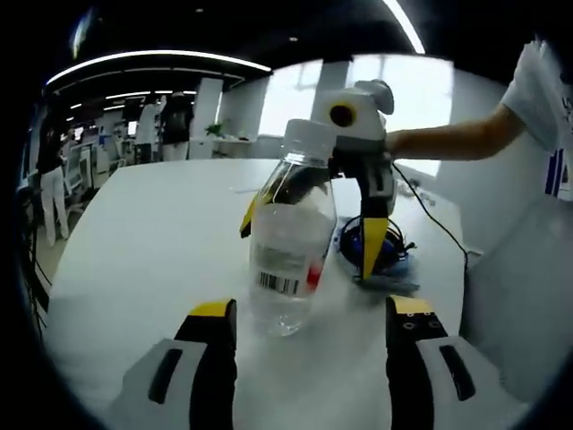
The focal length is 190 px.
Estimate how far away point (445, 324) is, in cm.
17.8
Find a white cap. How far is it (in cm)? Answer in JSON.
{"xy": [309, 138], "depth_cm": 10.1}
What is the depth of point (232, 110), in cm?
471.2
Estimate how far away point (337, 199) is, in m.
0.62
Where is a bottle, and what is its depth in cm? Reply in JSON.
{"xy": [293, 221], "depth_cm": 10.9}
